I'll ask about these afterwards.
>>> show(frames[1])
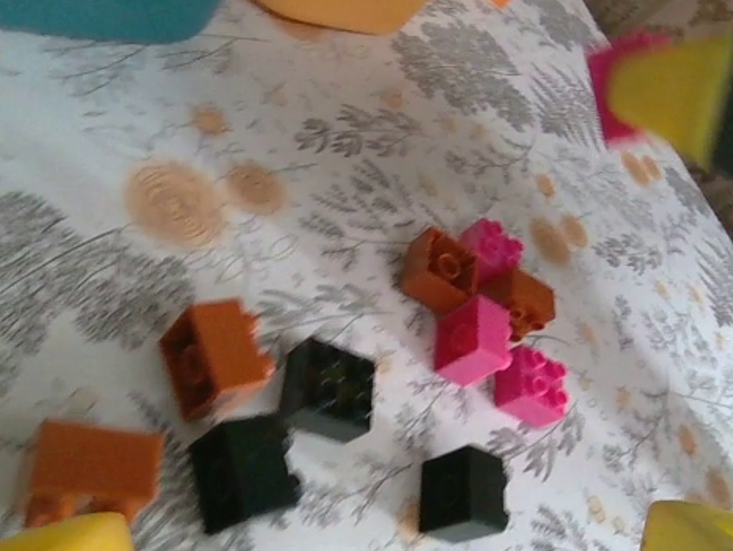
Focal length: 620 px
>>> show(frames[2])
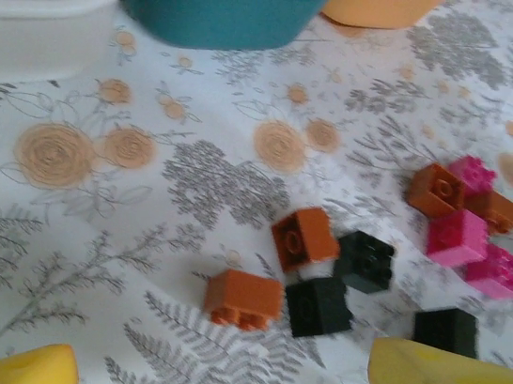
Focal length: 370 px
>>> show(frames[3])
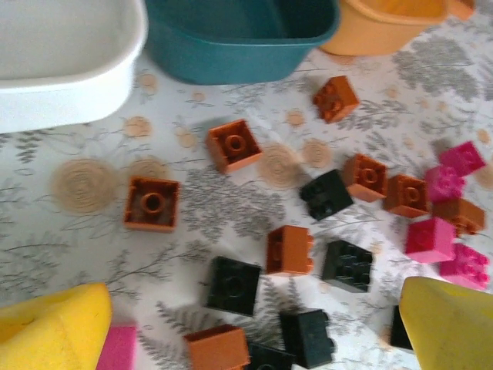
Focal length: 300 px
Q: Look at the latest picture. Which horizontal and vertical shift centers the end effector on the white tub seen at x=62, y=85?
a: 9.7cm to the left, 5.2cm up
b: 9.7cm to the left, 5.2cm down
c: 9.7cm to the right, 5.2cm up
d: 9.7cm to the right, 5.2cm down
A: a
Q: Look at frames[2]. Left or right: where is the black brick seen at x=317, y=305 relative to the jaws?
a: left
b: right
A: b
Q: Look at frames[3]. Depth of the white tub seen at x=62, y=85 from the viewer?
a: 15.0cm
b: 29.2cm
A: a
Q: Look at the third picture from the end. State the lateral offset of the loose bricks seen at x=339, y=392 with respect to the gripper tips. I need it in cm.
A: 1.6cm to the left
